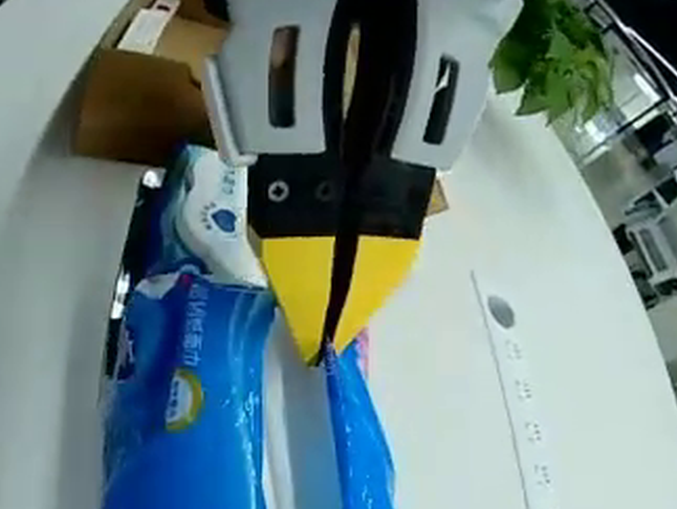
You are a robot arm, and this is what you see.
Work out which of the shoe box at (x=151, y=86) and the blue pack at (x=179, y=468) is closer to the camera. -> blue pack
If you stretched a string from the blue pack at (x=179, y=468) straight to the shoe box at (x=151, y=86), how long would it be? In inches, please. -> 9.4
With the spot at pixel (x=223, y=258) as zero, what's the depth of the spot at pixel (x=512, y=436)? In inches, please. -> 5.3
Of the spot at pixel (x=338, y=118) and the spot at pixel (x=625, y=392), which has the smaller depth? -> spot at pixel (x=338, y=118)
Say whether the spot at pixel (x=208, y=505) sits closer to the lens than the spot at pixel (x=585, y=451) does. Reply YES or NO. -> YES
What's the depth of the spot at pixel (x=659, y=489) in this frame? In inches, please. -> 17.9
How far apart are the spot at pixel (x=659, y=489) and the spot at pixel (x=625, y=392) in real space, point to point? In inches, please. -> 6.3
